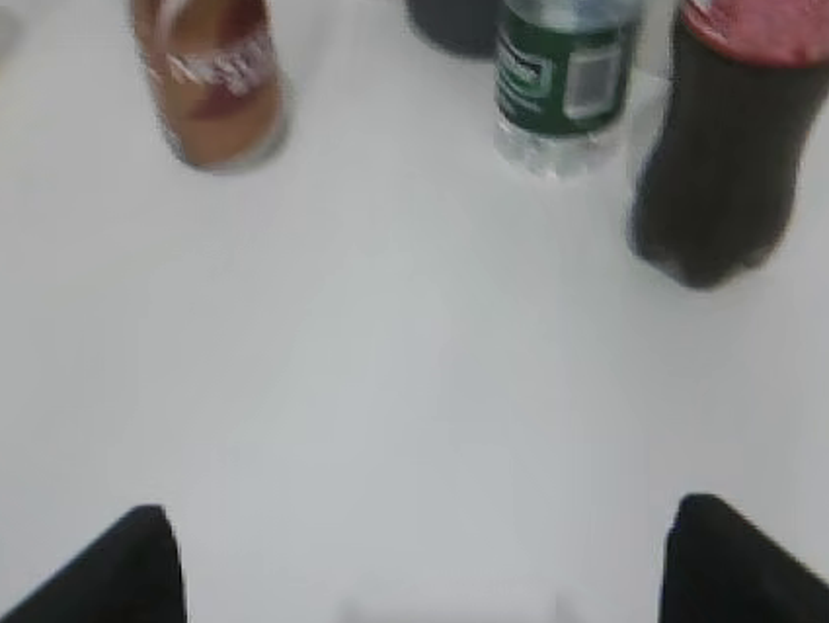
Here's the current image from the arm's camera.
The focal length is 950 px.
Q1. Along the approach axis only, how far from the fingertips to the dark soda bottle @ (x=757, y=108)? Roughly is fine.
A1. 0.20 metres in the pointing direction.

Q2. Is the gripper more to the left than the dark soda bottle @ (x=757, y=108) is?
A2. Yep.

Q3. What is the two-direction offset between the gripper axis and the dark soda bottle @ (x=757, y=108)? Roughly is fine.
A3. The gripper should go 0.10 metres to the right and 0.03 metres up.

